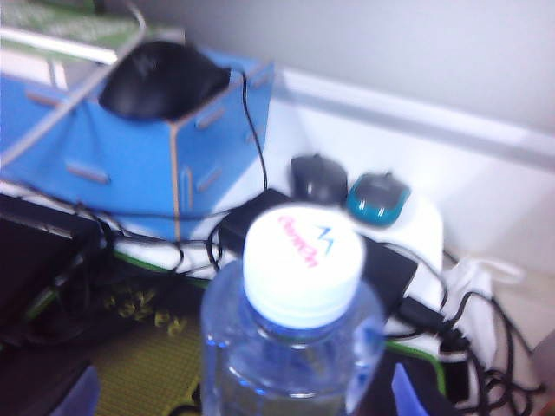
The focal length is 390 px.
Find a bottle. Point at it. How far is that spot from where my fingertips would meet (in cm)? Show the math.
Where the fingertips would meet: pixel (245, 360), depth ~ 9.6 cm
Bottle: pixel (291, 320), depth ~ 10.3 cm
Ahead = object depth - fingertip depth = 10.3 - 9.6 = 0.7 cm
Right of the fingertips ~ 1.1 cm
Down from the fingertips ~ -0.8 cm
Straight-line distance = sqrt(ahead**2 + right**2 + down**2) = sqrt(0.7**2 + 1.1**2 + (-0.8)**2) = 1.5 cm
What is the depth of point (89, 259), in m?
0.314
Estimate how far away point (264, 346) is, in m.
0.109
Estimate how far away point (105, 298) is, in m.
0.298
